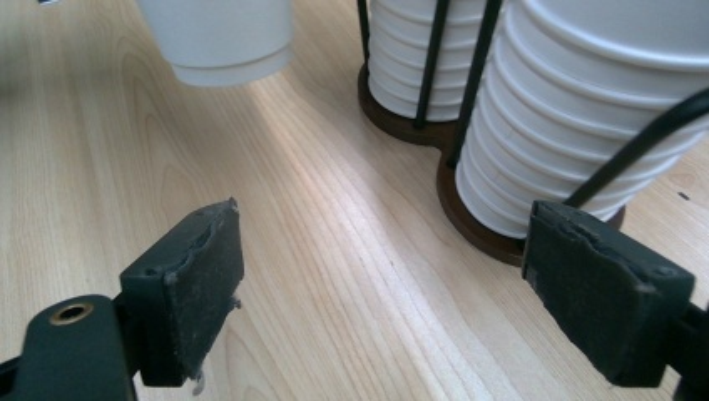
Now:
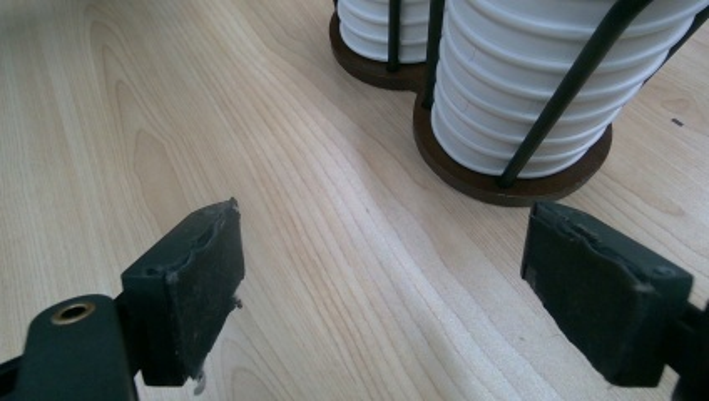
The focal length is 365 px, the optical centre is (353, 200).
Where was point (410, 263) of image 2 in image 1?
[433, 319]
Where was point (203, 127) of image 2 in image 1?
[231, 168]
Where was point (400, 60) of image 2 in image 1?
[427, 119]
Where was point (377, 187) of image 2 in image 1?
[401, 241]
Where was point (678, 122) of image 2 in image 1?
[684, 196]
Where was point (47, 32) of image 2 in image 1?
[80, 61]
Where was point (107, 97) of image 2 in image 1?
[137, 130]
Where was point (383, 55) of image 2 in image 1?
[411, 113]
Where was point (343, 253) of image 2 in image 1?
[368, 305]
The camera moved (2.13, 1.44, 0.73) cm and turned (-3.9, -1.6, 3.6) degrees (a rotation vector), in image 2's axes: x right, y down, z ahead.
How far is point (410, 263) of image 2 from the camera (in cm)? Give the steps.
Same point in image 1: (433, 319)
Lens distortion: small
Corrected for the turn = (433, 319) rotated by (3.9, 1.6, -3.6) degrees = (449, 287)
Shift in x = 449 - 410 = 39 px
Pixels from centre = 449 - 353 = 96 px
Depth = (focal length × move right - pixels from centre × move ahead) / shift = (365 × 2.13 - 96 × 0.73) / 39 = (777.45 - 70.08) / 39 = 707.37 / 39 = 18.1 cm
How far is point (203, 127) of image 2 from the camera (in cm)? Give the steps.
Same point in image 1: (231, 168)
Lens distortion: small
Corrected for the turn = (231, 168) rotated by (3.9, 1.6, -3.6) degrees = (239, 151)
Shift in x = 239 - 203 = 36 px
Pixels from centre = 239 - 353 = -114 px
Depth = (focal length × move right - pixels from centre × move ahead) / shift = (365 × 2.13 - (-114) × 0.73) / 36 = (777.45 - (-83.22)) / 36 = 860.67 / 36 = 23.9 cm
